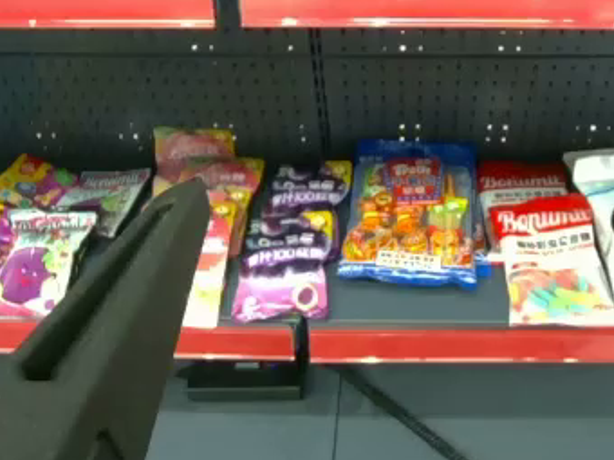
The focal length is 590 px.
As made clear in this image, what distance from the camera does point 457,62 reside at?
28.64 inches

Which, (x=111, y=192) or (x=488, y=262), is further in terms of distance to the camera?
(x=111, y=192)

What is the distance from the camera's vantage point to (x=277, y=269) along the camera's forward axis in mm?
715

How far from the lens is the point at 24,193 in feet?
2.87

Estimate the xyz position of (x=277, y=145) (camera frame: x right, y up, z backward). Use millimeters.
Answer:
(-39, 120, -860)

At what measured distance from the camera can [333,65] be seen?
2.490ft

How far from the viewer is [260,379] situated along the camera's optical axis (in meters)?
1.03

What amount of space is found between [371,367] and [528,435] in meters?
0.29

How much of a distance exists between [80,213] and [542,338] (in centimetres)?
58.8

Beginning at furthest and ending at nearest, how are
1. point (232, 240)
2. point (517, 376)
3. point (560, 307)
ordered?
1. point (517, 376)
2. point (232, 240)
3. point (560, 307)

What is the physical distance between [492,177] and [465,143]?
0.07 metres

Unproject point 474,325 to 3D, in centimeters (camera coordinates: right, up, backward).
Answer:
(18.8, -10.8, -64.6)

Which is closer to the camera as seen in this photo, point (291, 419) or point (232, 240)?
point (232, 240)

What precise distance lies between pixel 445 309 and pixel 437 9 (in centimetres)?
38.3

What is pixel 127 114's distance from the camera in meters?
0.86

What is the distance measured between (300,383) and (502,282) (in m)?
0.46

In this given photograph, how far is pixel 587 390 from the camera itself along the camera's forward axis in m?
0.96

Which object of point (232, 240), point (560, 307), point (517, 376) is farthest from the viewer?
point (517, 376)

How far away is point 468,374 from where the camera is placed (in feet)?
3.29

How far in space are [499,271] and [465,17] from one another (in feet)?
1.29

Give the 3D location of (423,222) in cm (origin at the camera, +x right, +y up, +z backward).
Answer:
(14.4, 0.8, -71.4)

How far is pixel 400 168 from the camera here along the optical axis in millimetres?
777

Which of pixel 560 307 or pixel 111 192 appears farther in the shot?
pixel 111 192
